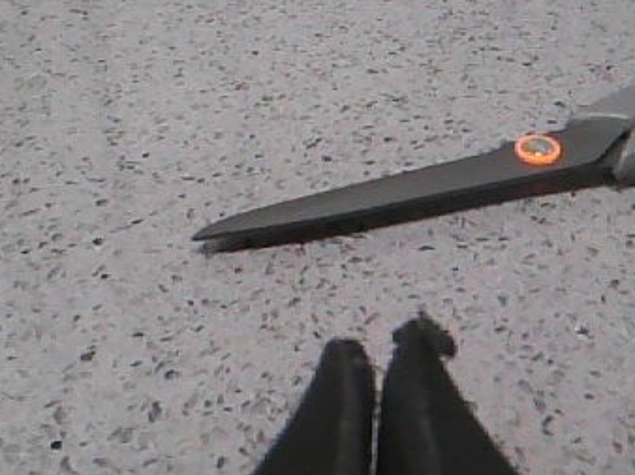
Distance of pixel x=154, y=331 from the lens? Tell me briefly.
The depth is 19 centimeters.
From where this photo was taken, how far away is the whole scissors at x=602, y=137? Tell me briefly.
It's 22 centimeters away.
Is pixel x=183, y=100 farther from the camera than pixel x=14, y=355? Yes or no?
Yes
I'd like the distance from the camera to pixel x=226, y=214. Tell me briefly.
Approximately 22 centimeters.
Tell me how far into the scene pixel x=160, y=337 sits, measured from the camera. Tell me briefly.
It's roughly 19 centimeters from the lens.
